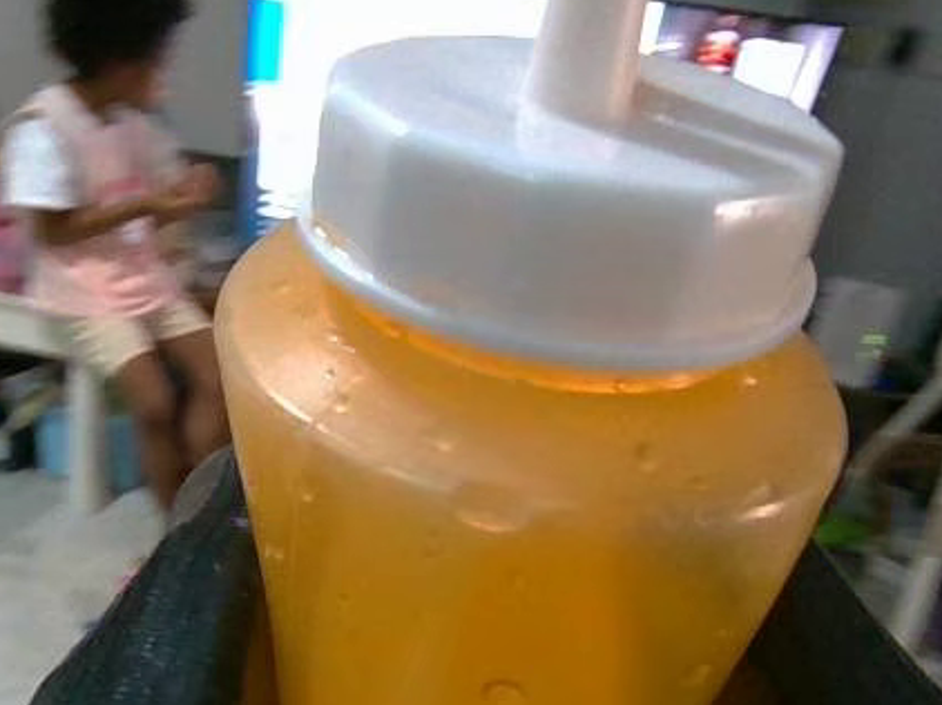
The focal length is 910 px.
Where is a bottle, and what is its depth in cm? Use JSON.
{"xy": [536, 411], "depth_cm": 5.6}
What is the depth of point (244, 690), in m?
0.06
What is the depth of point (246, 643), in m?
0.06
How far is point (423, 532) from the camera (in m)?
0.06
